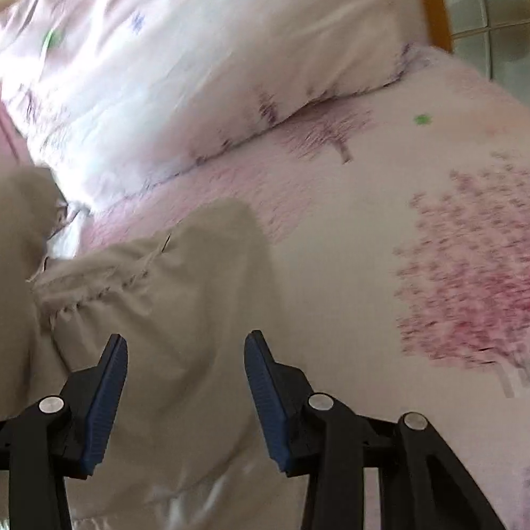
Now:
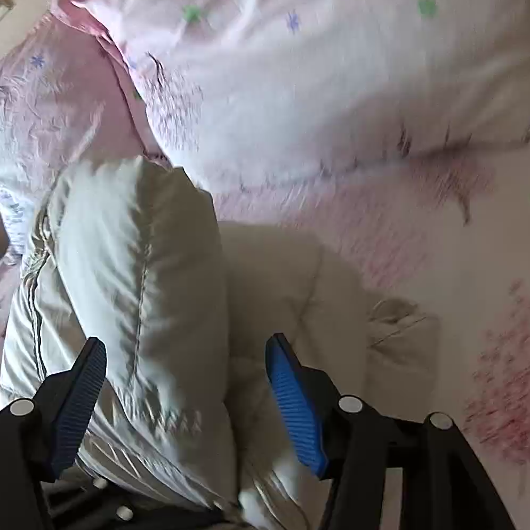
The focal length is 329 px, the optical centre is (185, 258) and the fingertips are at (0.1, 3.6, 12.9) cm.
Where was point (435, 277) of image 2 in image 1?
[324, 216]
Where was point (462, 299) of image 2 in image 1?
[356, 227]
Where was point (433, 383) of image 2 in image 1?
[348, 313]
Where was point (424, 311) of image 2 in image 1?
[318, 249]
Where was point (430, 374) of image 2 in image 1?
[342, 305]
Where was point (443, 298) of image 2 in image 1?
[337, 232]
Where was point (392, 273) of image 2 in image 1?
[278, 226]
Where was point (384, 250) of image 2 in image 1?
[268, 208]
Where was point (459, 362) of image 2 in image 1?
[375, 285]
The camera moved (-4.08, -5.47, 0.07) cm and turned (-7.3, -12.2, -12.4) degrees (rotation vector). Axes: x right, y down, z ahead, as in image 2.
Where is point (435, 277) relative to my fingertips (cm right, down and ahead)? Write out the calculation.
In image 1: (324, 216)
Lens distortion: too large to triangulate
Estimated depth ≈ 24.1 cm
Right of the camera ≈ 23.3 cm
Down from the camera ≈ 1.8 cm
Offset = (right, down, depth) - fingertips = (23.3, 1.8, 24.1) - (0.1, 3.6, 12.9) = (23.2, -1.8, 11.2) cm
Between the fingers? no
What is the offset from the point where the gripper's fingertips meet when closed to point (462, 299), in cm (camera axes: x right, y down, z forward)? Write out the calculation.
In image 1: (356, 227)
Lens distortion: too large to triangulate
Estimated depth ≈ 21.3 cm
Right of the camera ≈ 24.5 cm
Down from the camera ≈ 3.6 cm
Offset = (right, down, depth) - fingertips = (24.5, 3.6, 21.3) - (0.1, 3.6, 12.9) = (24.4, 0.0, 8.4) cm
Between the fingers? no
